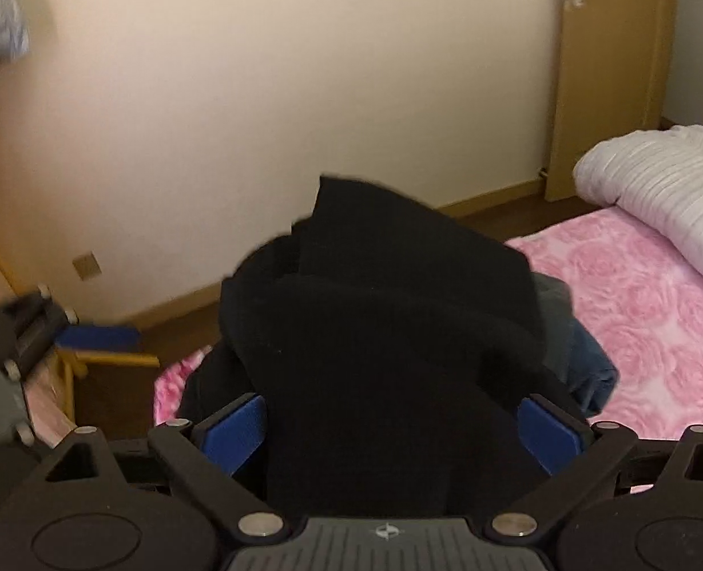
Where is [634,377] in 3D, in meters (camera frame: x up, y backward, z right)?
(-0.127, -0.497, 0.398)

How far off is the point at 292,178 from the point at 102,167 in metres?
0.616

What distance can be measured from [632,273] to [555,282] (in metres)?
0.342

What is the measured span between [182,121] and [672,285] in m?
1.267

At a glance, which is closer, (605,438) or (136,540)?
(136,540)

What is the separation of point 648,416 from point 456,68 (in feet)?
4.150

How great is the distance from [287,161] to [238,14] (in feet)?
1.653

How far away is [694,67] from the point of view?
193.9 centimetres

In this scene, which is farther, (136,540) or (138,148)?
(138,148)

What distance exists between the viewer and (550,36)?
4.345 feet

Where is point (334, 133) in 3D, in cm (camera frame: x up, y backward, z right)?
(49.0, -132.0, -6.0)

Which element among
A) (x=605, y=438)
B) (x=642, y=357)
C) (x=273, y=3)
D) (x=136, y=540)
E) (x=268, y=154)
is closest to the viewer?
(x=136, y=540)

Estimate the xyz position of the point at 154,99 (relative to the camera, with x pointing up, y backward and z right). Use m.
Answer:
(0.525, -1.034, -0.566)

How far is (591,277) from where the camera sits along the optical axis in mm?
639

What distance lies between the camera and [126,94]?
38.83 inches

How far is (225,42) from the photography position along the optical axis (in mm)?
1013

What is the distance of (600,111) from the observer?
5.013 ft

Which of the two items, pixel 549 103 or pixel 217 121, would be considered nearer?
pixel 217 121

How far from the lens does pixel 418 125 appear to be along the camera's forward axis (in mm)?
1399

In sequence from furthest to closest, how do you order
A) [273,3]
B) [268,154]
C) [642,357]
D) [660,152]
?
[268,154] → [273,3] → [660,152] → [642,357]

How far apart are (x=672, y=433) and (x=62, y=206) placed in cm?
154.0

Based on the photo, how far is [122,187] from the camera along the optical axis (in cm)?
114.6

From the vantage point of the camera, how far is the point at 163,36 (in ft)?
3.055
